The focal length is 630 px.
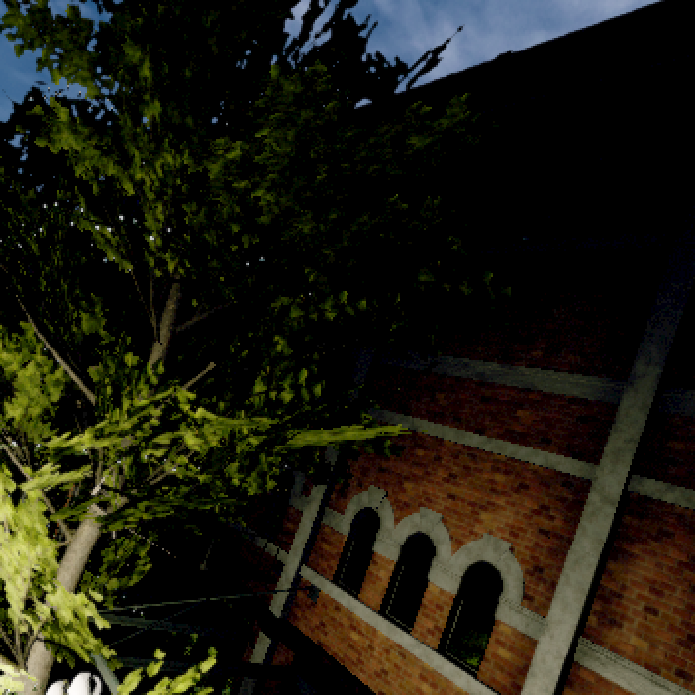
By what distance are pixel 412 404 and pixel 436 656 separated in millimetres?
3194

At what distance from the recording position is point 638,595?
5.98m

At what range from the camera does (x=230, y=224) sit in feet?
15.3

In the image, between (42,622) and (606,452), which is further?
(606,452)

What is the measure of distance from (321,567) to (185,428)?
495 centimetres

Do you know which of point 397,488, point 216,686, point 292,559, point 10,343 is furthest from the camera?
point 216,686

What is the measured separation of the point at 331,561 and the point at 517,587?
2891 mm

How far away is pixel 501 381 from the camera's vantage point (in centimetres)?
791

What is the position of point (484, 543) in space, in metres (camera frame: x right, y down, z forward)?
(1.49, 2.22, 7.22)

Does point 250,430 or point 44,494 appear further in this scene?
point 44,494

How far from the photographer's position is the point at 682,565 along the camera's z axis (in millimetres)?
5846

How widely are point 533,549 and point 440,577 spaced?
1.20 meters

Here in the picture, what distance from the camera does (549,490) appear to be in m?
6.97

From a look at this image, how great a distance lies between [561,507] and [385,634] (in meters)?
2.65

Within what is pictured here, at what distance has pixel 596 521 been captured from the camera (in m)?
6.33

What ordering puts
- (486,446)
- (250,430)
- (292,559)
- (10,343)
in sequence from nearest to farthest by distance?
1. (250,430)
2. (10,343)
3. (486,446)
4. (292,559)

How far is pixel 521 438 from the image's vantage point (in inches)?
293

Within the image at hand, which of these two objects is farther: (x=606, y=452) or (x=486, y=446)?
(x=486, y=446)

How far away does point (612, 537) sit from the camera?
6284mm

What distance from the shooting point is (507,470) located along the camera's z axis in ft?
24.3

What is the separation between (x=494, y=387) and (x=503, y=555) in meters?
2.01

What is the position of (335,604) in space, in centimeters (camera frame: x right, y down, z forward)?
(-18, 353, 844)

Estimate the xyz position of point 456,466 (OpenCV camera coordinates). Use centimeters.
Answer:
(129, 149, 792)
